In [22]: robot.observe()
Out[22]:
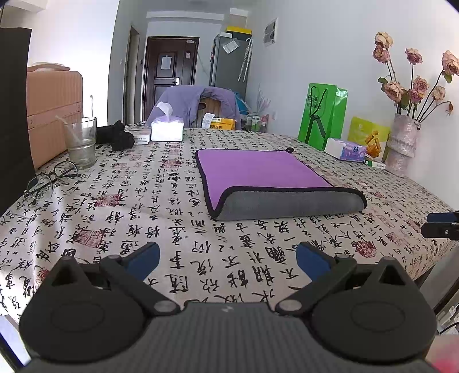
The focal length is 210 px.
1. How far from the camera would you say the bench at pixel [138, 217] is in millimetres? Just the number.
276
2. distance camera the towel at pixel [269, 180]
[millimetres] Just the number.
440
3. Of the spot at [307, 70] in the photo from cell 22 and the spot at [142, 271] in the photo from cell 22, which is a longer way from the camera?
spot at [307, 70] in the photo from cell 22
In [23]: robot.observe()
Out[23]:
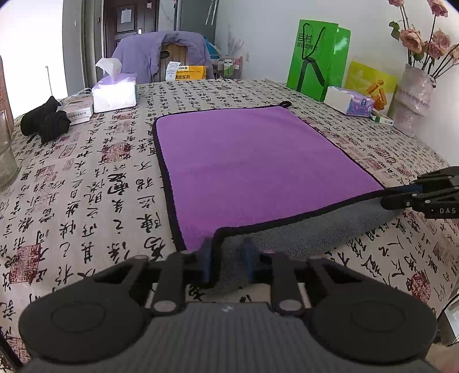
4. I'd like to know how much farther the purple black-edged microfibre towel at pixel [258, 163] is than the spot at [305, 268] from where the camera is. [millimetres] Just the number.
190
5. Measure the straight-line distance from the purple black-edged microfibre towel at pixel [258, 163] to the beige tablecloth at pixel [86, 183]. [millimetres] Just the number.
221
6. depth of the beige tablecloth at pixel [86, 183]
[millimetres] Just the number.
221
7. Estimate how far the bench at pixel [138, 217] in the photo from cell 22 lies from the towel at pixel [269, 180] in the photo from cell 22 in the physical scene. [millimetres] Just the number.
274
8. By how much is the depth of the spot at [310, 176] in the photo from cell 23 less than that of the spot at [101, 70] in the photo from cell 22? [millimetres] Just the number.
1886
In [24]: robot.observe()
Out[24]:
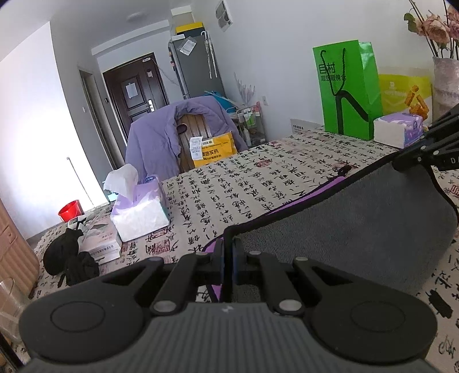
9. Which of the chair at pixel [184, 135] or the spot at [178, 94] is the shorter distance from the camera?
chair at pixel [184, 135]
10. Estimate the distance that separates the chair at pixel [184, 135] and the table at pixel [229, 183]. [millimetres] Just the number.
617
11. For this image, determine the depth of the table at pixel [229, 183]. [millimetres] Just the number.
468
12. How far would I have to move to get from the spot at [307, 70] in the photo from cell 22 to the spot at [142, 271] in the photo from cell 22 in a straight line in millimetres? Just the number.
1828
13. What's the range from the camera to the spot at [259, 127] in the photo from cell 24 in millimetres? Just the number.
2093
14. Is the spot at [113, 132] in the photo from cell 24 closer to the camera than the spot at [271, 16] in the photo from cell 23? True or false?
False.
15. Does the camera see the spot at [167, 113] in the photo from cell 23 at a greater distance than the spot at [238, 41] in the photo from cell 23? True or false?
False.
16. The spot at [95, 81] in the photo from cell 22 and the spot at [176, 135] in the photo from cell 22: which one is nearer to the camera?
spot at [176, 135] in the photo from cell 22
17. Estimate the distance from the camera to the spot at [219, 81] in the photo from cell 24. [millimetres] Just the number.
2813
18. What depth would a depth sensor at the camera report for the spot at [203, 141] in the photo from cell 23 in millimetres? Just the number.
305
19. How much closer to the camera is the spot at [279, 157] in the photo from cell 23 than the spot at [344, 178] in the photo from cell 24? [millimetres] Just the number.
48
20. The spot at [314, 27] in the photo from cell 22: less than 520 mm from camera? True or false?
False.
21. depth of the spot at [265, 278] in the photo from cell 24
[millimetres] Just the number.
76
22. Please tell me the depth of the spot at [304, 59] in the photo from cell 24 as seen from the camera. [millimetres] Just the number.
1070
